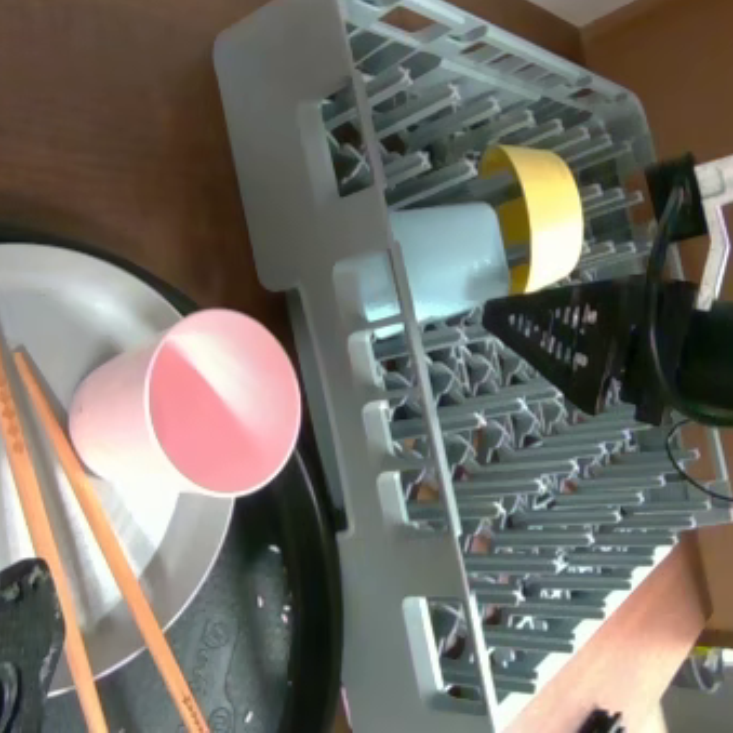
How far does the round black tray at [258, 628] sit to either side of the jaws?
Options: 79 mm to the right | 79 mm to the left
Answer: 79 mm to the left
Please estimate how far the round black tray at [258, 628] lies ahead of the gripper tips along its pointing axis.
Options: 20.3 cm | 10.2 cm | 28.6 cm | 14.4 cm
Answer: 20.3 cm
